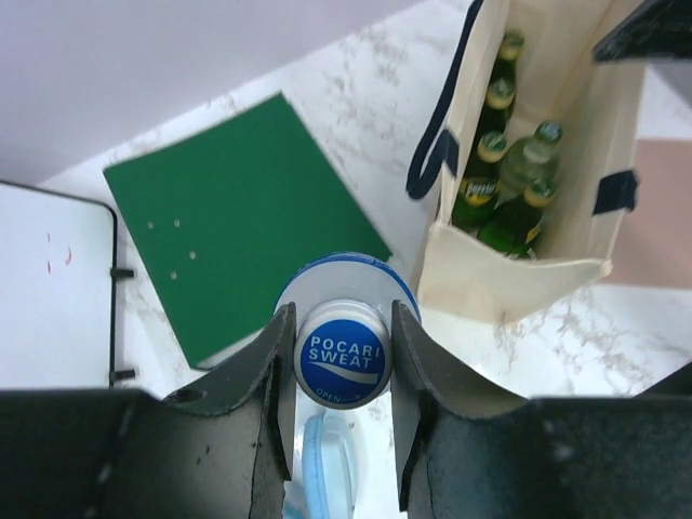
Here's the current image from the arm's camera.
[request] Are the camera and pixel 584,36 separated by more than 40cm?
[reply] yep
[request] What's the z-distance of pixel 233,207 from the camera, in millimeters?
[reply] 578mm
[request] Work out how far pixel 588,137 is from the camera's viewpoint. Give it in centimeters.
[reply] 45.6cm
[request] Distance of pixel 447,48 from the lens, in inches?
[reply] 28.2in
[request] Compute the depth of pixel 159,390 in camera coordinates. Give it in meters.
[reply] 0.566m
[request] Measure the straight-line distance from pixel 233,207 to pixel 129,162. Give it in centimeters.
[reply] 17.2cm
